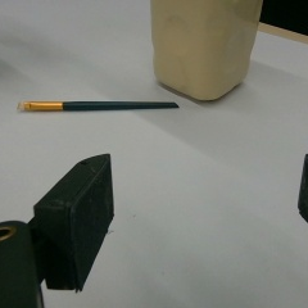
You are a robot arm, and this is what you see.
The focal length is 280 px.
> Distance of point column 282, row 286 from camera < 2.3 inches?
Nope.
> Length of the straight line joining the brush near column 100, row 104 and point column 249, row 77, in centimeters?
Around 17 centimeters.
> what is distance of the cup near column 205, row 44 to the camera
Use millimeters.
Around 231 millimeters.
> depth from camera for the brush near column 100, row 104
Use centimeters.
Around 27 centimeters.
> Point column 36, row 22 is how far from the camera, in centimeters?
Around 44 centimeters.
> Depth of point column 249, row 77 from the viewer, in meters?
Around 0.31 meters.
